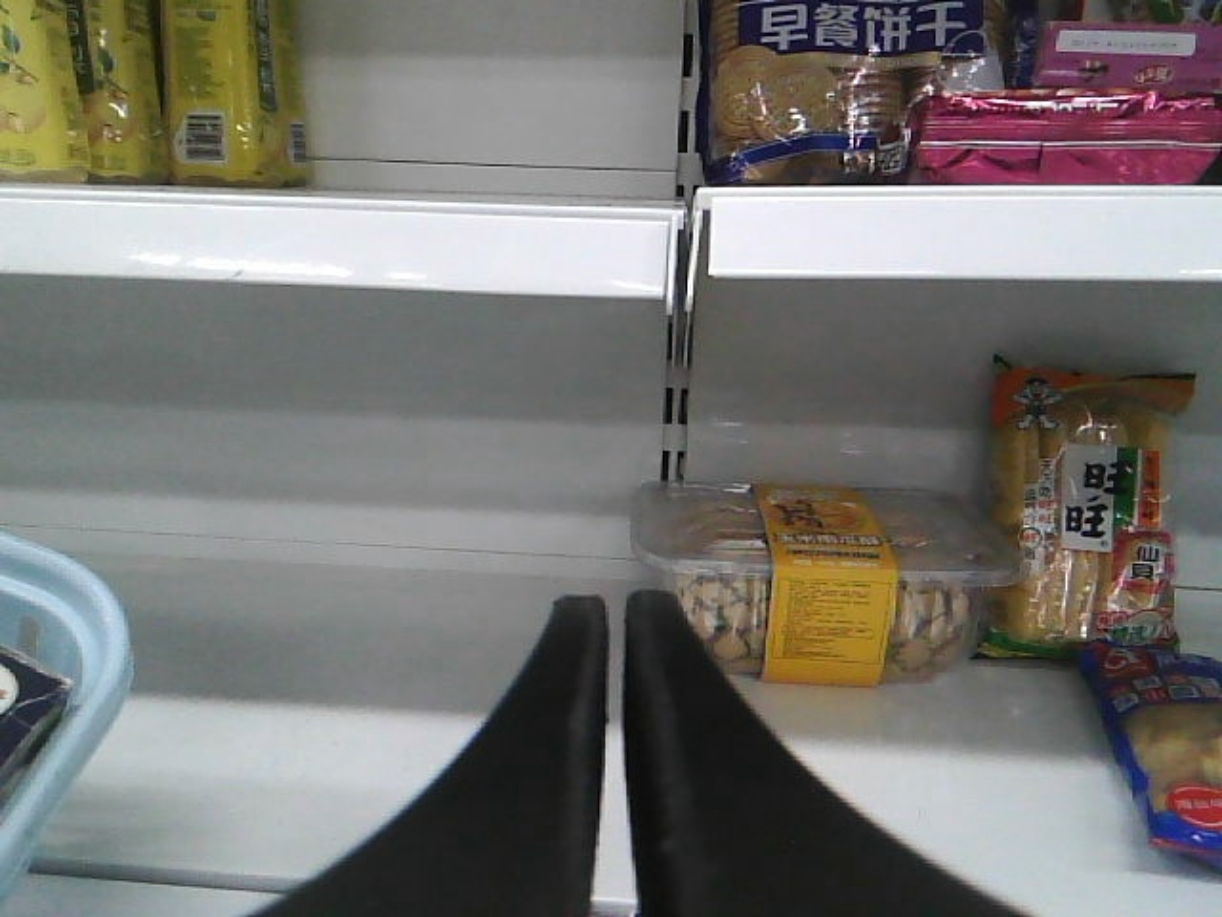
[request] Would the yellow label seen at (833,562) make it through a 5 inches-wide passage? Answer yes or no.
[reply] yes
[request] I'd like the distance from the camera to the yellow label seen at (833,562). Round it.
[reply] The image puts the yellow label seen at (833,562) at a depth of 22 inches.
[request] What's the range from the camera to the basket seen at (62,616)? Round it.
[reply] Along the camera's viewing axis, the basket seen at (62,616) is 13 inches out.
